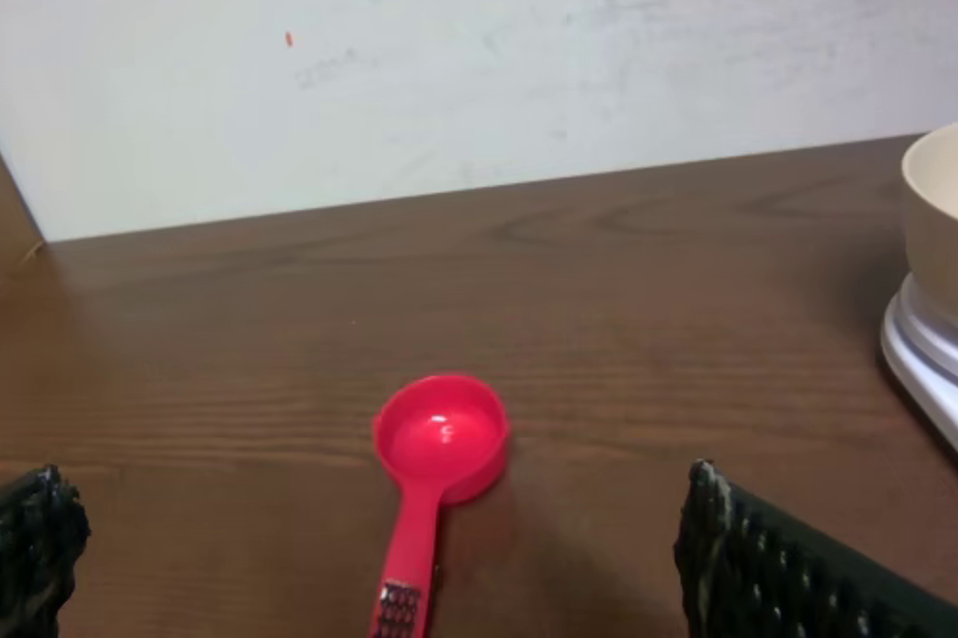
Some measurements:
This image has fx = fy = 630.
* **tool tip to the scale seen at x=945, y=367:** 301 millimeters
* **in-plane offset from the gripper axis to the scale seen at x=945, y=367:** right 244 millimeters / down 76 millimeters
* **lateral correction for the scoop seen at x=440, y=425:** right
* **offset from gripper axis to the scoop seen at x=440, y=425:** right 28 millimeters / down 135 millimeters
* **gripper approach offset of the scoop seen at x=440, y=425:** 194 millimeters
